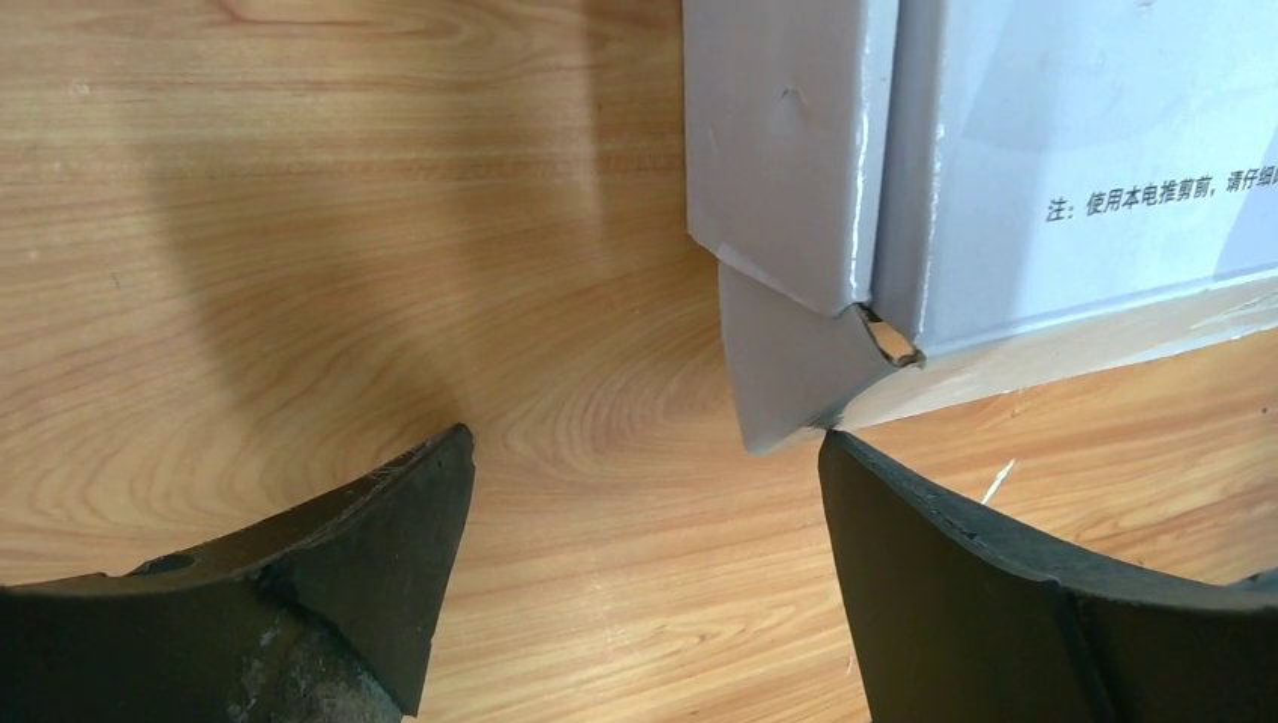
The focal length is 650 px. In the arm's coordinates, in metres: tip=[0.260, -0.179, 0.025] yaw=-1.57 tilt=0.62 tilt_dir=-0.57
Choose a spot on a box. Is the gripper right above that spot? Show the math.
Box: pixel (1072, 219)
Going straight down, the gripper lands at: (618, 411)
Offset right in the picture ~ 0.049 m
Offset up in the picture ~ 0.057 m
Picture right, in the arm's axes = (cos(yaw), sin(yaw)) = (cos(-1.57), sin(-1.57)) = (0.001, -1.000)
Picture up, in the arm's axes = (-sin(yaw), cos(yaw)) = (1.000, 0.001)
Move = offset right * picture right + offset up * picture up = 0.049 * (0.001, -1.000) + 0.057 * (1.000, 0.001) = (0.057, -0.049) m
Goal = tip + move = (0.260, -0.179) + (0.057, -0.049) = (0.317, -0.228) m
Distance to move = sqrt(0.057**2 + (-0.049)**2) = 0.075 m
Lined up (within 0.02 m)? 0.075 >= 0.02, so no
